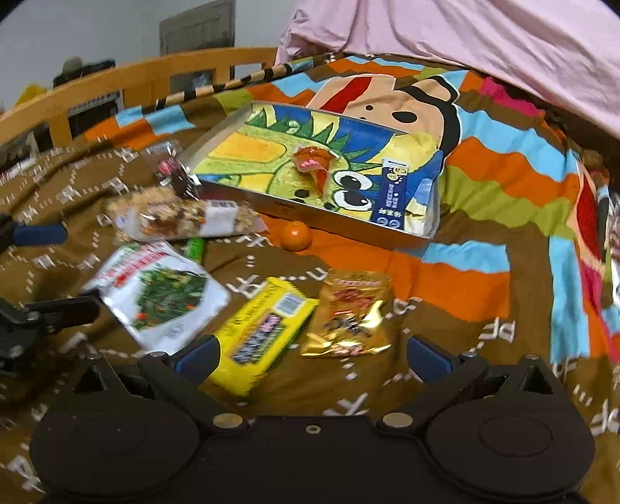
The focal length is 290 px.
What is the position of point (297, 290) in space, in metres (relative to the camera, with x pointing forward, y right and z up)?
(0.250, -0.015, -0.020)

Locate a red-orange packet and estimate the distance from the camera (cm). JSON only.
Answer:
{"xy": [314, 164], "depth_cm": 31.5}

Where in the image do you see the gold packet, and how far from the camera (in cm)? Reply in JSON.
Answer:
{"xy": [354, 314], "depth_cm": 22.4}

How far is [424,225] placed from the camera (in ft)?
1.09

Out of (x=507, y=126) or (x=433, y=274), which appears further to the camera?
(x=507, y=126)

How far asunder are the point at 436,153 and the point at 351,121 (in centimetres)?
15.6

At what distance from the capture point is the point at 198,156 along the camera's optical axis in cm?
39.4

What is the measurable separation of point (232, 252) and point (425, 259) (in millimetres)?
201

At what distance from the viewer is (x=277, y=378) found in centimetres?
18.9

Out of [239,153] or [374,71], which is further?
[374,71]

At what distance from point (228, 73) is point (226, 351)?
0.75 meters

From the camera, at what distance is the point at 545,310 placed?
22.0cm

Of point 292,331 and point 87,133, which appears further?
point 87,133

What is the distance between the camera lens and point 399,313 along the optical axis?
23.2cm

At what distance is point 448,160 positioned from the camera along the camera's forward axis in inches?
15.51

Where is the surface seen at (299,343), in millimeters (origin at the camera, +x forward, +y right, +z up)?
(213, -11, -56)

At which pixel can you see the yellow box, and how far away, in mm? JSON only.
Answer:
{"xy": [263, 333], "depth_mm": 208}

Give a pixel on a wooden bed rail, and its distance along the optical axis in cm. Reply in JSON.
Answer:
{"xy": [155, 73], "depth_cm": 46.7}

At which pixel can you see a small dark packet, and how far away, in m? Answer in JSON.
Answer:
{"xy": [174, 170], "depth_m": 0.312}

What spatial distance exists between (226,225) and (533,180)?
45.8cm

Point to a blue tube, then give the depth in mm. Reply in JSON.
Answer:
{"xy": [393, 194], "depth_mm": 361}

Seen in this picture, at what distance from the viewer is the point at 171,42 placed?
54.02 inches

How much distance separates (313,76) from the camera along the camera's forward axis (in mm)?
558
